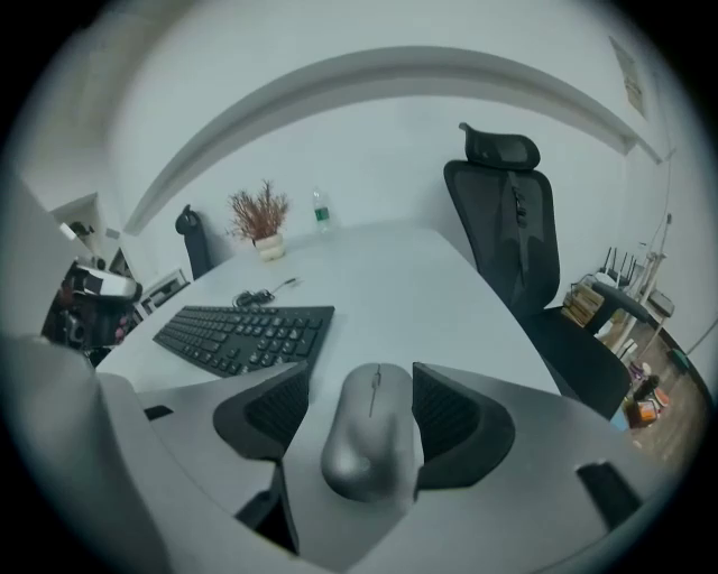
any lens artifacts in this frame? Strong fisheye distortion, dark vignetted corners
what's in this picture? A fisheye wrist or gripper view of a white desk with a grey mouse between the gripper's fingers, a black keyboard, a potted dry plant and a plastic bottle, with a black mesh office chair alongside.
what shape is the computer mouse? Elongated, rounded oval
Does the black keyboard at pixel 241,331 sit beyond the 300 mm mark from the camera? Answer yes or no. no
